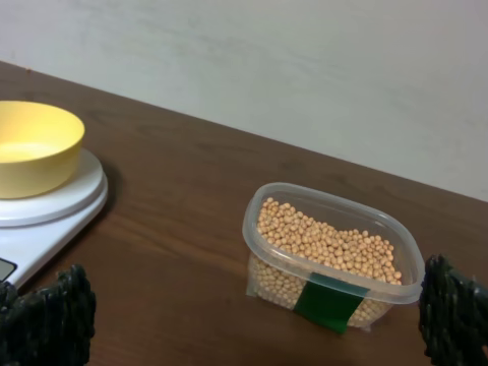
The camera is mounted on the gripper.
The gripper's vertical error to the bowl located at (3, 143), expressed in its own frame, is 3 centimetres down.
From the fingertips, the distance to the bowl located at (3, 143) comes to 35 centimetres.
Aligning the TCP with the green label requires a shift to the right.
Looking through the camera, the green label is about 28 centimetres away.
